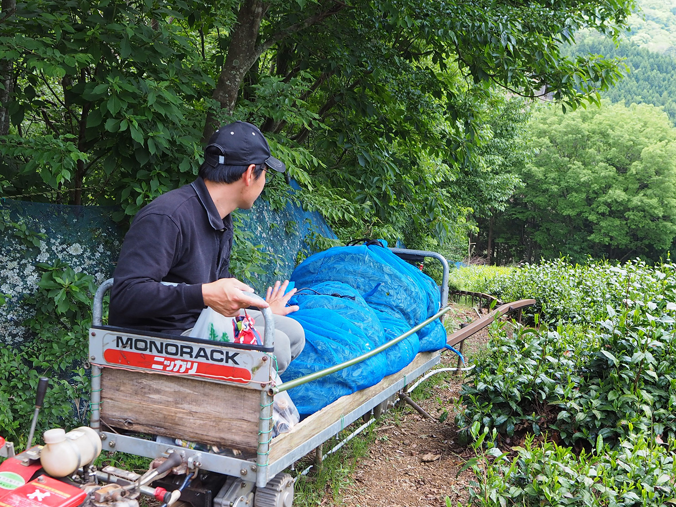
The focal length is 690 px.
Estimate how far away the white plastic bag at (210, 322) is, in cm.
306.6
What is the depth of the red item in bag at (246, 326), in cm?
318.6
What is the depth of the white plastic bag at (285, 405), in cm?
330.7
